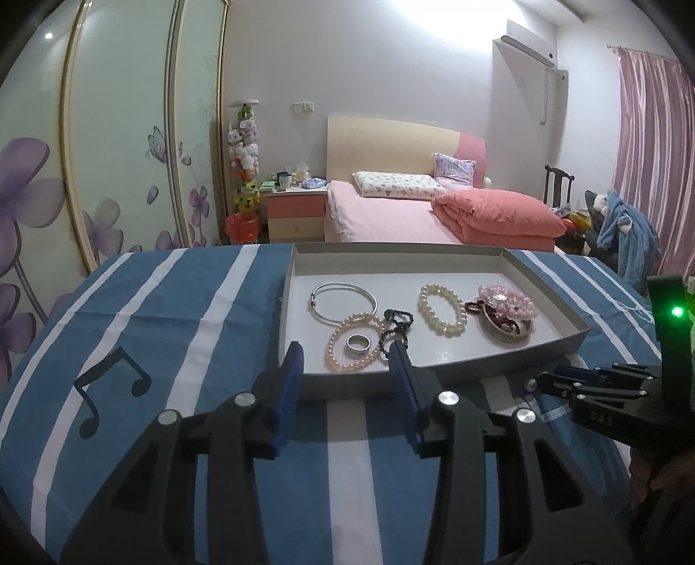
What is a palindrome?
A palindrome is a word or phrase that reads the same forwards and backwards.
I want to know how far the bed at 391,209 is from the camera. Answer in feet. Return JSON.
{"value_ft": 5.2}
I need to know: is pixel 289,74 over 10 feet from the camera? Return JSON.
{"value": false}
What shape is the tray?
Rectangular with raised sides
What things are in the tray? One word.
Jewelry
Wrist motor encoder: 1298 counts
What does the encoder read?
The wrist motor encoder reads 1298 counts.
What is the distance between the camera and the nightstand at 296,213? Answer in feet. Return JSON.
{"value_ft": 6.3}
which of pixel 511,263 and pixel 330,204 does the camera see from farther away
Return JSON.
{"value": "pixel 330,204"}
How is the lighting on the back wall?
Bright, with glare near the top
